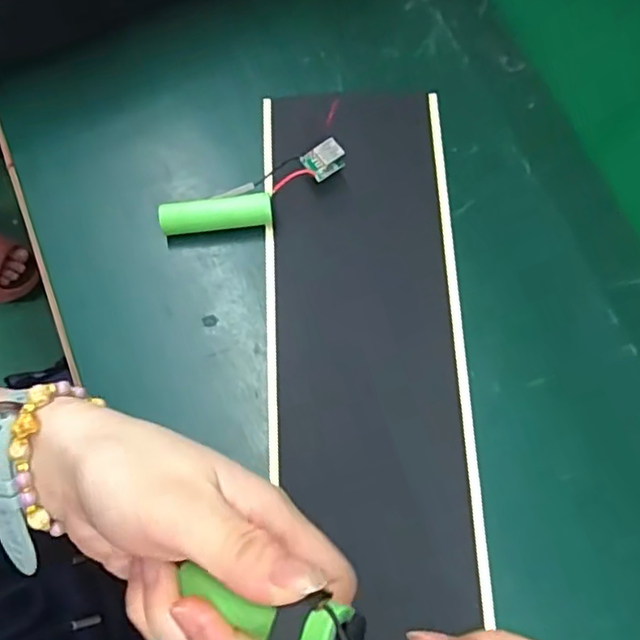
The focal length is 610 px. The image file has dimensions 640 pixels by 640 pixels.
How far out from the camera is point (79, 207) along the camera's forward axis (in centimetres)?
37.4

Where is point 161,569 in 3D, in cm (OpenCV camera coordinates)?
(-5.4, 8.5, 20.3)

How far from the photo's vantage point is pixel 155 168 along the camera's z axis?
380 millimetres

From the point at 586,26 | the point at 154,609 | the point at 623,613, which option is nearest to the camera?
the point at 154,609

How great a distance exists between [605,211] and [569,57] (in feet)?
2.109

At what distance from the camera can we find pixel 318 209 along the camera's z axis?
14.72 inches

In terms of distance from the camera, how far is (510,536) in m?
0.323

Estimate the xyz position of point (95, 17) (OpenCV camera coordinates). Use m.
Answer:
(-0.140, -0.188, 0.386)

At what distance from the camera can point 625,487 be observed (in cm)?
33.2

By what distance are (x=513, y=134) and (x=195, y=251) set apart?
210 mm

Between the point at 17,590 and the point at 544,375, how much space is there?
32.6 centimetres

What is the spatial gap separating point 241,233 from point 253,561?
0.749 ft

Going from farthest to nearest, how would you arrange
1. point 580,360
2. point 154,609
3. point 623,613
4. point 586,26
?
point 586,26, point 580,360, point 623,613, point 154,609

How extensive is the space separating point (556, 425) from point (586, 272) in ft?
0.304

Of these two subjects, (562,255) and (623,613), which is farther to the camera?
(562,255)

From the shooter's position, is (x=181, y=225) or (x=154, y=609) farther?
(x=181, y=225)

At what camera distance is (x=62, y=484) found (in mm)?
214

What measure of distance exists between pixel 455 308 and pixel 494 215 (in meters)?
0.065

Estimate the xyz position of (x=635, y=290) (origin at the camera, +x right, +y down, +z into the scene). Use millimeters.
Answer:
(179, -16, 363)

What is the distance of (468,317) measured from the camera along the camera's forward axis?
35.9cm

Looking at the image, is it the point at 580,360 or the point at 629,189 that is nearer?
the point at 580,360

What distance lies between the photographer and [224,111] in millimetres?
393

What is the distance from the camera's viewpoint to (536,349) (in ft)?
1.156
